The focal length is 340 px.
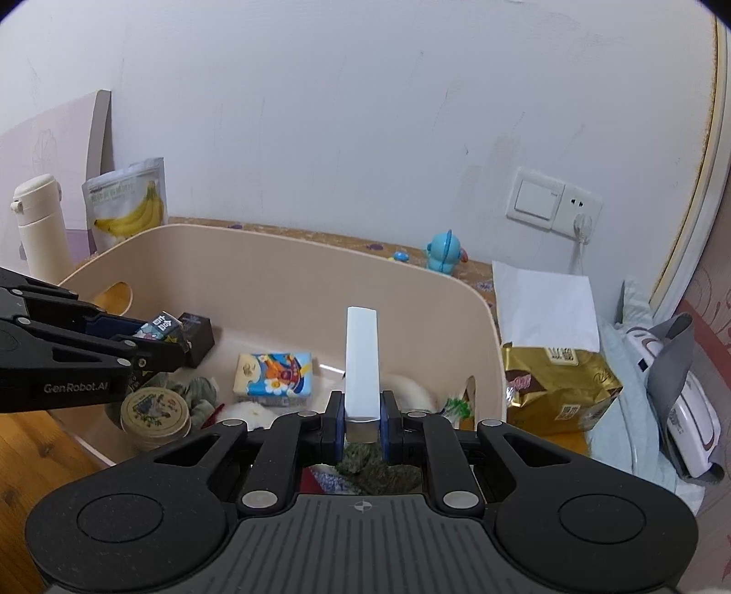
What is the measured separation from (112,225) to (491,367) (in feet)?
1.537

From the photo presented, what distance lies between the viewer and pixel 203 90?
1.431 ft

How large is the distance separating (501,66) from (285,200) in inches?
16.49

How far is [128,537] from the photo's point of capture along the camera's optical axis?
3.8 centimetres

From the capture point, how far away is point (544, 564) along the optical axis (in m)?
0.037

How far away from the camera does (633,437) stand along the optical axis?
10.68 inches

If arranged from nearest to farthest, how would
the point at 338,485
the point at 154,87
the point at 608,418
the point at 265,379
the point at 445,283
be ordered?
the point at 338,485 → the point at 445,283 → the point at 265,379 → the point at 608,418 → the point at 154,87

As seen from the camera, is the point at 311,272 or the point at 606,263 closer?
the point at 311,272

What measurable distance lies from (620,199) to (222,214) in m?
0.726

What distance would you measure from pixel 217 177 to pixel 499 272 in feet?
1.650

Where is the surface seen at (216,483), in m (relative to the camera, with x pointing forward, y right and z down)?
(0.063, -0.032, 0.035)

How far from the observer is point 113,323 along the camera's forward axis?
0.173 meters

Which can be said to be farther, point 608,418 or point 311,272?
point 608,418

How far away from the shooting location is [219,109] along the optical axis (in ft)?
1.500

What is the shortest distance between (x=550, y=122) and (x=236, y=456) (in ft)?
1.882

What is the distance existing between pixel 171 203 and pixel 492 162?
59.2 centimetres

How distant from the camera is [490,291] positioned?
1.557ft

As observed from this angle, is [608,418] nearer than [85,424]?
No

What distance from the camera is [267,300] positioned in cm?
28.8

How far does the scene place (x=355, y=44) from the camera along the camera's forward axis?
15.00 inches

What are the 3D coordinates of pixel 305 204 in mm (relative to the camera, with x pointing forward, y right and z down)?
(548, -98, -197)

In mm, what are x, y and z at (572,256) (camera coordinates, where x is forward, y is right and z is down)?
(527, 379, -117)

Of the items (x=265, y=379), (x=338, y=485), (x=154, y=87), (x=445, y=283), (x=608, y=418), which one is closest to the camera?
(x=338, y=485)
